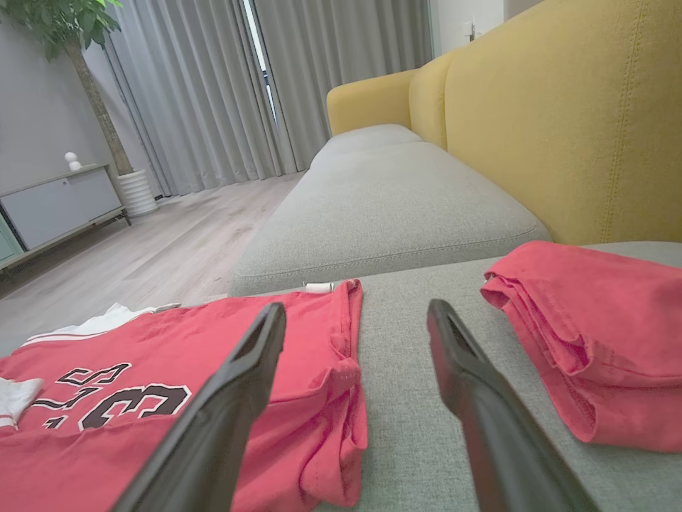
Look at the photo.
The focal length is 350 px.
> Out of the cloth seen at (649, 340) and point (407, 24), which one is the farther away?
Point (407, 24).
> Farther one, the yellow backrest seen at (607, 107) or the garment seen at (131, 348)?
The yellow backrest.
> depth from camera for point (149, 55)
11.2 ft.
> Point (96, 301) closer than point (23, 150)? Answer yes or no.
Yes.
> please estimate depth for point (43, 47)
9.0 ft.
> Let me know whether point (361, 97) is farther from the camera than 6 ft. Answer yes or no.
Yes.
